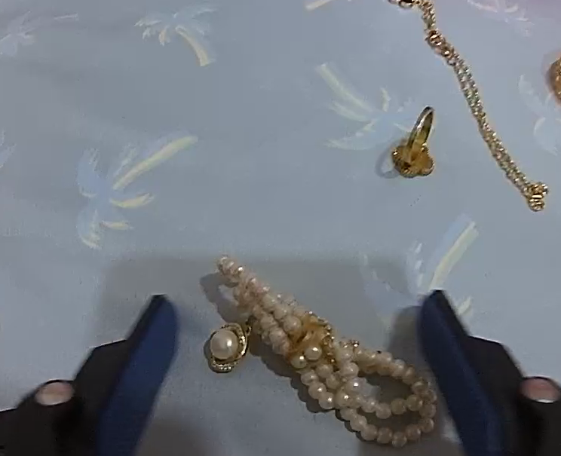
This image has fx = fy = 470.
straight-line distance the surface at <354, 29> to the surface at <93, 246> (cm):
14.4
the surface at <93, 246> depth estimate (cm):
14.0
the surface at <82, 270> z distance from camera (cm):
13.6
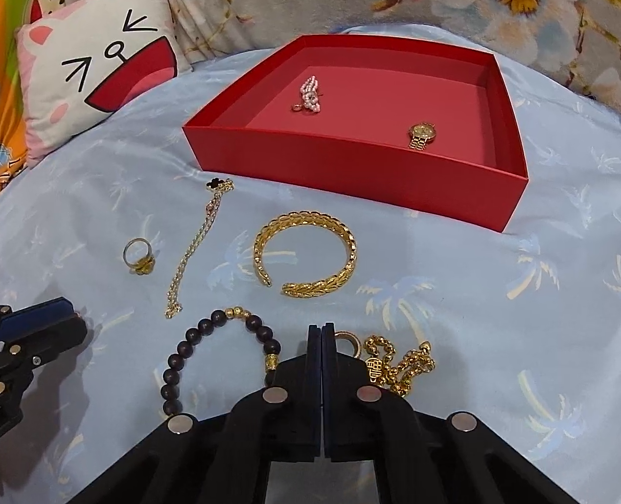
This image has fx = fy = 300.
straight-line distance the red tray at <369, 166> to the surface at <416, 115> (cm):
13.2
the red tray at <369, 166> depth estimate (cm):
17.5
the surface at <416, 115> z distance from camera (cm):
25.6
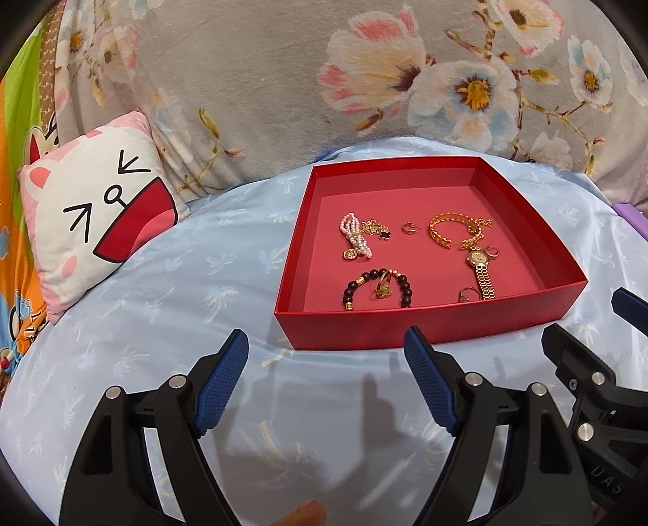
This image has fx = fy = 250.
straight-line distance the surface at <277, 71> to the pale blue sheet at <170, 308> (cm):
38.1
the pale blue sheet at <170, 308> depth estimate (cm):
23.5
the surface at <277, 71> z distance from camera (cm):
31.2
